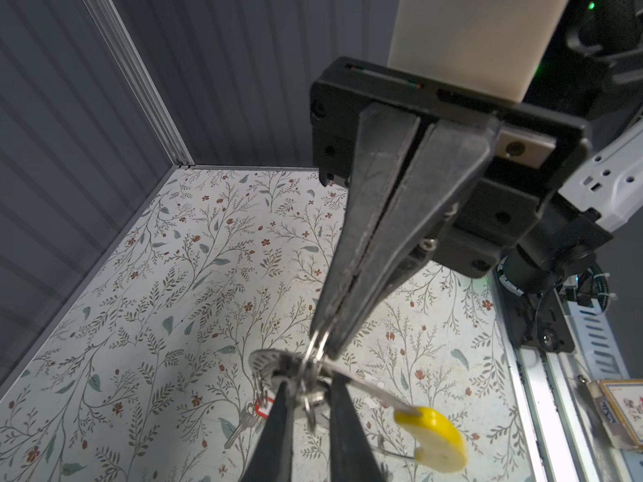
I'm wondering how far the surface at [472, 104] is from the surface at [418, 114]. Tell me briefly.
The distance is about 0.022 metres.
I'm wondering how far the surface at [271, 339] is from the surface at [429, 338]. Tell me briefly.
The distance is about 0.228 metres.
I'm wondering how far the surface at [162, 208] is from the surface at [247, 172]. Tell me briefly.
The distance is about 0.211 metres.
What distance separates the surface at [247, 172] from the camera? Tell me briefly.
Estimated at 0.664 metres.
